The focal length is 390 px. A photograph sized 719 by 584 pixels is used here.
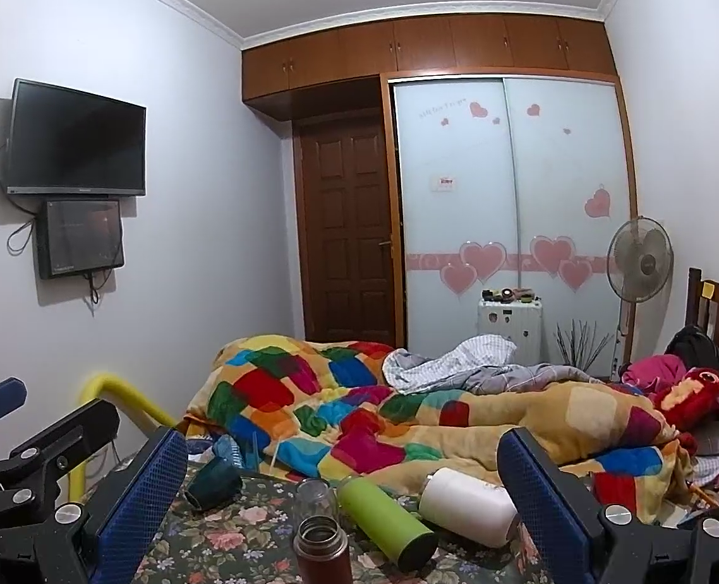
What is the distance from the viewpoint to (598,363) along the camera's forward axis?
6.778 feet

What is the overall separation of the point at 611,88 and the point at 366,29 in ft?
5.487

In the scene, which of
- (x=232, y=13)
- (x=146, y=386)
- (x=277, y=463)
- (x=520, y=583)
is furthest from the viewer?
(x=232, y=13)

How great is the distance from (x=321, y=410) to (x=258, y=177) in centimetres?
219.2

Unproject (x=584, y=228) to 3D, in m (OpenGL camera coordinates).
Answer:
(1.380, 0.412, -2.101)

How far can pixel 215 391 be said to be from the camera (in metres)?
1.101

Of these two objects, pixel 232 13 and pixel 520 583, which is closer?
pixel 520 583

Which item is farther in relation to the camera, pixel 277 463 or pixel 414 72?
pixel 414 72

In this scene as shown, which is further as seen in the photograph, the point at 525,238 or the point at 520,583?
the point at 525,238

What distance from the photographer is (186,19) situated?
181.3cm

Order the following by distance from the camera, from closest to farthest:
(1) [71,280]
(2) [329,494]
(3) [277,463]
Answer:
(2) [329,494]
(3) [277,463]
(1) [71,280]

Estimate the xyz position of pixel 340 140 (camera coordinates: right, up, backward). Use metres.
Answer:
(-0.148, 1.263, -3.079)

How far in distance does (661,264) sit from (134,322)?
258.3 cm

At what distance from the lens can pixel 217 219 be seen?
2315 mm

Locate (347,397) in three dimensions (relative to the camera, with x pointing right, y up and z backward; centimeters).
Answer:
(-3.5, -32.5, -117.9)

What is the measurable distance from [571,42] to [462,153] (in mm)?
1170

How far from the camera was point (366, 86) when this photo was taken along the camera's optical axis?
97.06 inches

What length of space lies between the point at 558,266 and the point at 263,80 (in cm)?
236.2

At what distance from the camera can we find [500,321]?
199.4cm

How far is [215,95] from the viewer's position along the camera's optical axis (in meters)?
2.206

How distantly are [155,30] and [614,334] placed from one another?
3.212 m

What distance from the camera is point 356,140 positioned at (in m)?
3.042

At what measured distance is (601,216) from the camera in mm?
2055
